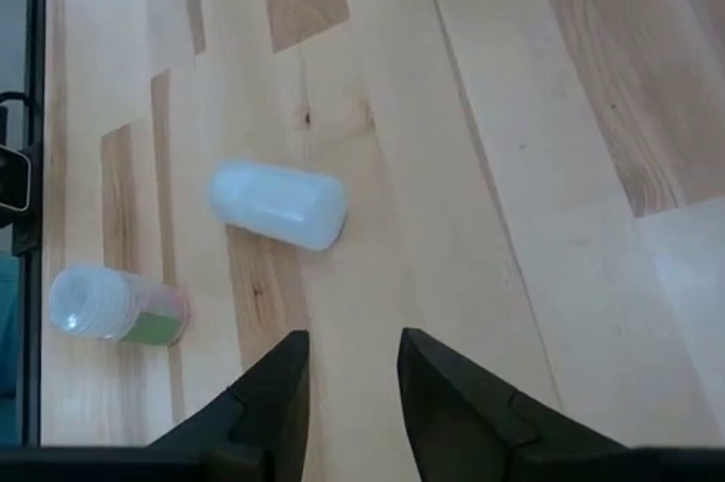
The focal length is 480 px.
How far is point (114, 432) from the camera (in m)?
0.256
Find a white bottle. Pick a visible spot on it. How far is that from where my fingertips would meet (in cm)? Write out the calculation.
Where the fingertips would meet: pixel (357, 351), depth ≈ 10.9 cm
White bottle: pixel (283, 201), depth ≈ 21.1 cm
Ahead = object depth - fingertip depth = 21.1 - 10.9 = 10.2 cm
Right of the fingertips ≈ -2.3 cm
Down from the fingertips ≈ -4.8 cm
Distance = √(ahead² + right² + down²) = √(10.2² + (-2.3)² + (-4.8)²) = 11.5 cm
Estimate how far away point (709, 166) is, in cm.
17.3
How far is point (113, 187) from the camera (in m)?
0.300
